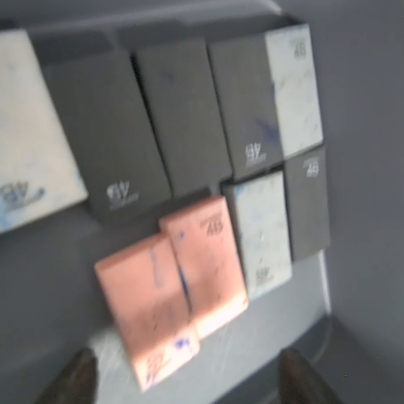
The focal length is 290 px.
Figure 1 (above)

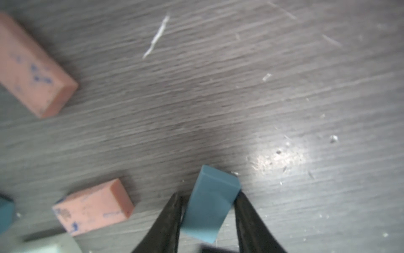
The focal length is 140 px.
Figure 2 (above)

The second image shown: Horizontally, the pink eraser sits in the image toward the left.
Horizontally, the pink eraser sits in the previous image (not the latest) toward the left.
